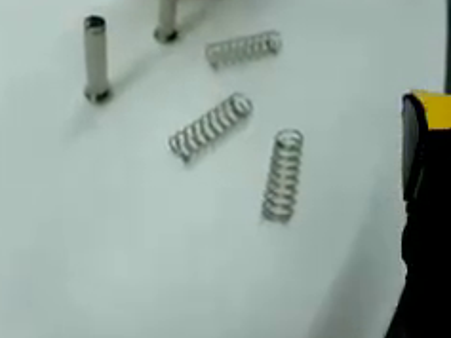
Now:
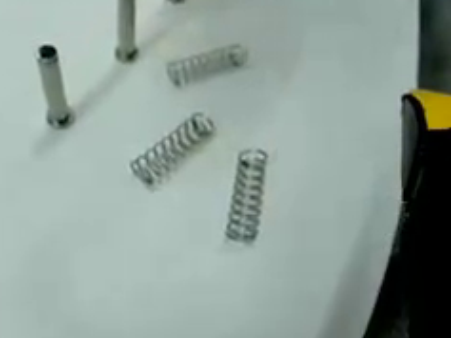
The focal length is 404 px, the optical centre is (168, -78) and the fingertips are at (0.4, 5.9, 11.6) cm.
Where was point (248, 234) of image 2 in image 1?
[284, 213]
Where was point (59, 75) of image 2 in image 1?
[104, 46]
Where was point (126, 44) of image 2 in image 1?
[166, 25]
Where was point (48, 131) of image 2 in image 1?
[85, 107]
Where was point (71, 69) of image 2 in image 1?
[114, 43]
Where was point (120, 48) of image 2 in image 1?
[160, 29]
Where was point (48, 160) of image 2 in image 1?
[82, 137]
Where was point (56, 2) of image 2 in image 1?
out of view
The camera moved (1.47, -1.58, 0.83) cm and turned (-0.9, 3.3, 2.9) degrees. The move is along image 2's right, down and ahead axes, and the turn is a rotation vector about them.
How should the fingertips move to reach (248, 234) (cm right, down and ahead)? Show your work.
In image 1: (284, 213)
Lens distortion: too large to triangulate
Estimated depth: about 15.6 cm
Right of the camera: about 4.0 cm
Down from the camera: about 15.8 cm
From the fingertips = (right, down, depth) - fingertips = (4.0, 15.8, 15.6) - (0.4, 5.9, 11.6) = (3.6, 9.9, 4.0) cm
Between the fingers? no
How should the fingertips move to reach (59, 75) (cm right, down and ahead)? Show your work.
In image 1: (104, 46)
Lens distortion: too large to triangulate
Estimated depth: about 19.8 cm
Right of the camera: about -5.8 cm
Down from the camera: about 8.1 cm
From the fingertips = (right, down, depth) - fingertips = (-5.8, 8.1, 19.8) - (0.4, 5.9, 11.6) = (-6.2, 2.2, 8.2) cm
Between the fingers? no
